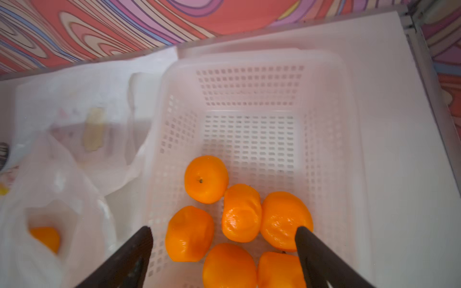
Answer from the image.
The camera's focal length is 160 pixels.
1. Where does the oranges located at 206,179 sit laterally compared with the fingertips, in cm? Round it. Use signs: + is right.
-3
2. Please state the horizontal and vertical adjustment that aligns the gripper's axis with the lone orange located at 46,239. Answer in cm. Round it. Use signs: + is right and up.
-36, -22
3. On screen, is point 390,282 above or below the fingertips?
Below.
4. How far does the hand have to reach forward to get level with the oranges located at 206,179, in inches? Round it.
6
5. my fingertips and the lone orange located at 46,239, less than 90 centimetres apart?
Yep.
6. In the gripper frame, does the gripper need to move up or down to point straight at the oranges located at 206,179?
down
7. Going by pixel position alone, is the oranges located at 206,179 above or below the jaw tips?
Above.
